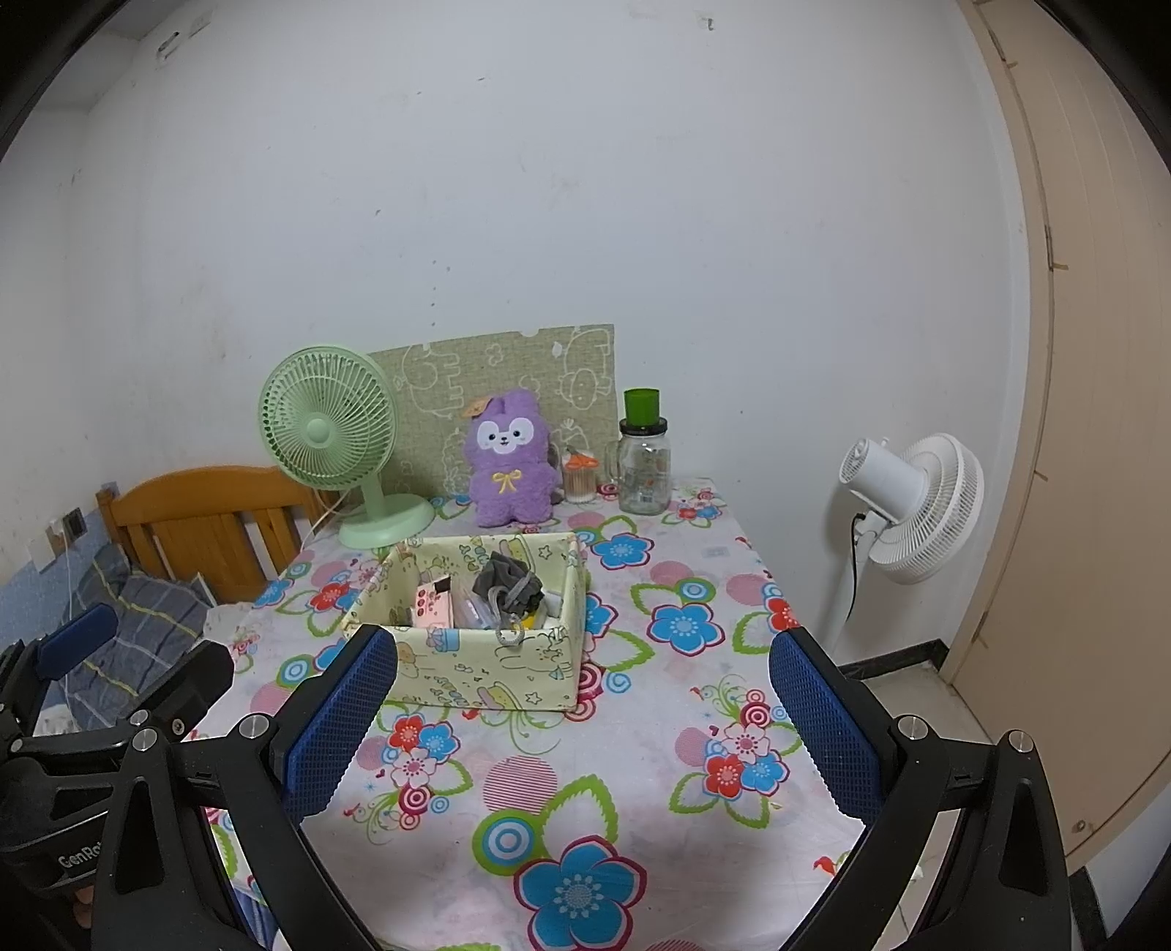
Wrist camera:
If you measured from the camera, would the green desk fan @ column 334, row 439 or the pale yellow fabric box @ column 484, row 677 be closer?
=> the pale yellow fabric box
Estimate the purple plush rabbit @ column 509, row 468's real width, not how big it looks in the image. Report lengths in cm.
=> about 12 cm
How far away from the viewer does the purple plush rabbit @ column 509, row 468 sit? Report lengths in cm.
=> about 67 cm
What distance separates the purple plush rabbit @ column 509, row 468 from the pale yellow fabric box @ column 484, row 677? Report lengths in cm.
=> about 38 cm
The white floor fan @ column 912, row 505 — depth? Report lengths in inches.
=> about 25 in
